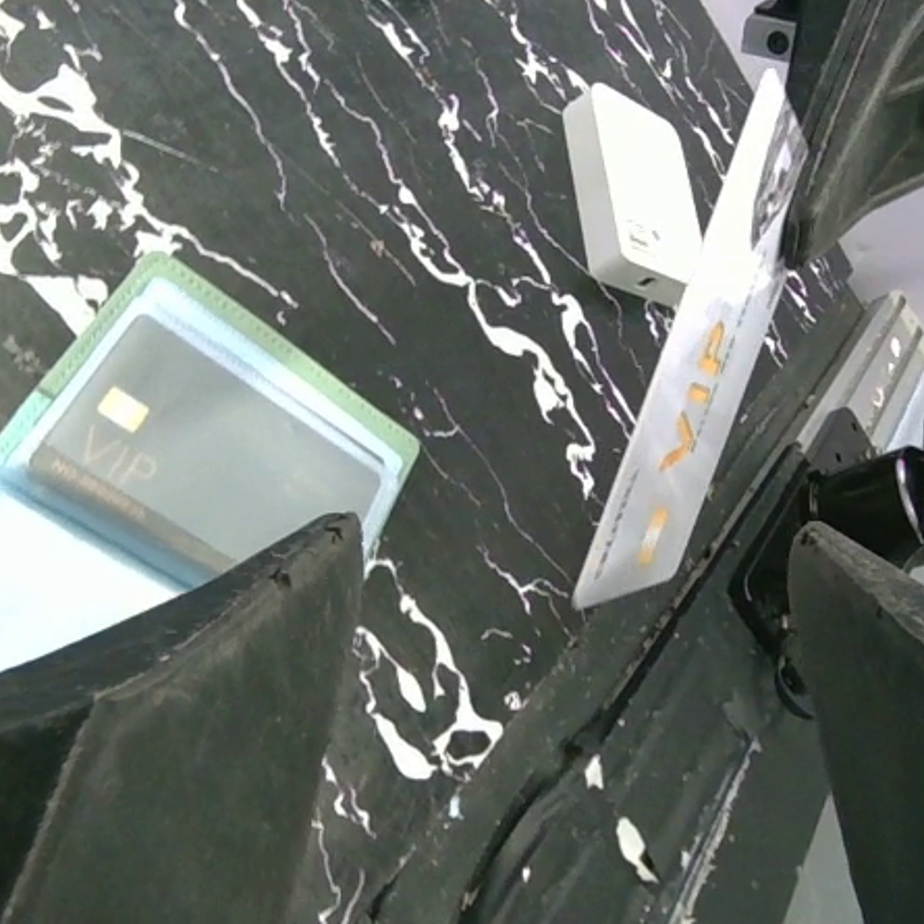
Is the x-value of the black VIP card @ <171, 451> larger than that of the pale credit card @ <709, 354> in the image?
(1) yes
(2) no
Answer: 2
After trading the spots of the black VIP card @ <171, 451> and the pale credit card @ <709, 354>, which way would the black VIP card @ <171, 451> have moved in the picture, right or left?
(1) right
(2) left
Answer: 1
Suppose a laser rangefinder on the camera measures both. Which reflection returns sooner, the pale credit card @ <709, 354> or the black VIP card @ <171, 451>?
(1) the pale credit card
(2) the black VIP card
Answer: 1
